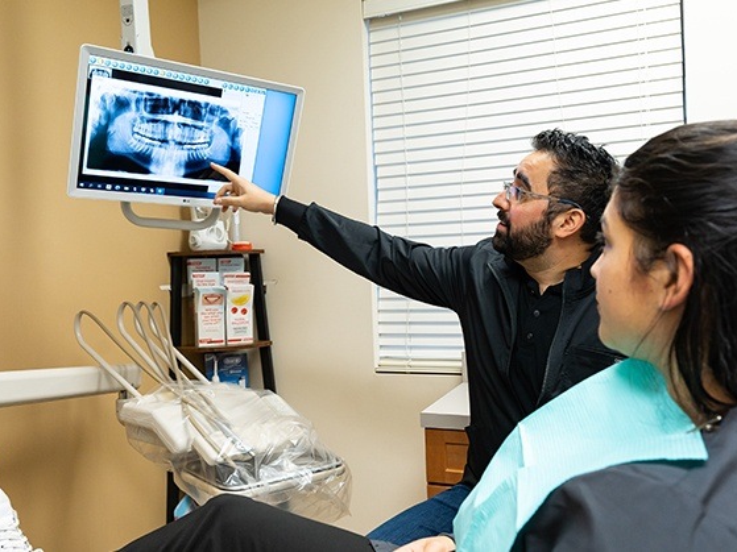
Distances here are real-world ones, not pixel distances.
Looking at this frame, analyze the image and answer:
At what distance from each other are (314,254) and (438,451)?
3.26ft

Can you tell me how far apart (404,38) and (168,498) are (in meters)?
1.81

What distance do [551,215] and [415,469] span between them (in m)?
1.18

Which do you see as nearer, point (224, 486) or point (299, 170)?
point (224, 486)

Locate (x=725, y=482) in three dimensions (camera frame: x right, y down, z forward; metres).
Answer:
(0.34, 0.20, 0.71)

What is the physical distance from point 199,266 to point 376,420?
86cm

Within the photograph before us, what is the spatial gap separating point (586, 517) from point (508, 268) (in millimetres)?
1222

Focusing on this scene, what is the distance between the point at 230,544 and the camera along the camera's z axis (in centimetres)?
133

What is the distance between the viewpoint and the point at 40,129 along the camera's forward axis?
2.17 metres

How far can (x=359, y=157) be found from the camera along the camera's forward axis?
2.68 meters

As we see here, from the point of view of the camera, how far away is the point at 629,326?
83 cm

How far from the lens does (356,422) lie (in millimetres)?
2695

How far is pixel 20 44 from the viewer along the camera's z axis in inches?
83.0

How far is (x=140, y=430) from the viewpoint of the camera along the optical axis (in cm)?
188

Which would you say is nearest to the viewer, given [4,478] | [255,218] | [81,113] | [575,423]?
[575,423]

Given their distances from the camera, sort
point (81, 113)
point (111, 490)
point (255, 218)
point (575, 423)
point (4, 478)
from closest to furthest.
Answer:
point (575, 423)
point (81, 113)
point (4, 478)
point (111, 490)
point (255, 218)

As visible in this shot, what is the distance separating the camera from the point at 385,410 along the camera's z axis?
8.68 feet

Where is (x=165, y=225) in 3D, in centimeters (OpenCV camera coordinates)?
(-55, -14, 198)

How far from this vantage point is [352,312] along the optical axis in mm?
2695

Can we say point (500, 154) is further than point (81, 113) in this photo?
Yes

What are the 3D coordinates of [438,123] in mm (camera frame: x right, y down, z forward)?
(247, -541, 2596)

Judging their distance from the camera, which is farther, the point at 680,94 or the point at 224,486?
the point at 680,94

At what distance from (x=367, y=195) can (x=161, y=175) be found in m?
0.96
